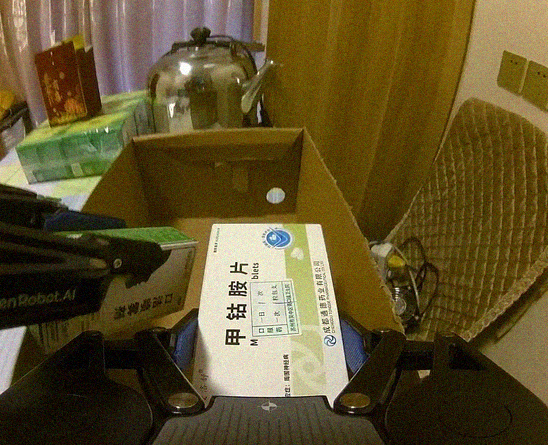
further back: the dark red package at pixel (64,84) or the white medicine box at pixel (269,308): dark red package
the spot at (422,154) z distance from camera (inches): 29.5
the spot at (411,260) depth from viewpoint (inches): 28.7
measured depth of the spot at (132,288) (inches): 5.5
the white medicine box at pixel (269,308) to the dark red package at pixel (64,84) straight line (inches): 22.4
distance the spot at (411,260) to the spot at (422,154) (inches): 11.9
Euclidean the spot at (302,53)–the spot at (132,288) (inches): 24.0
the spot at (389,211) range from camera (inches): 34.9
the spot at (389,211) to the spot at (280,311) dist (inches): 33.2
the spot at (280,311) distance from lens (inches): 5.1
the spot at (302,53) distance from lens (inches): 22.5
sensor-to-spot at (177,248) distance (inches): 6.8
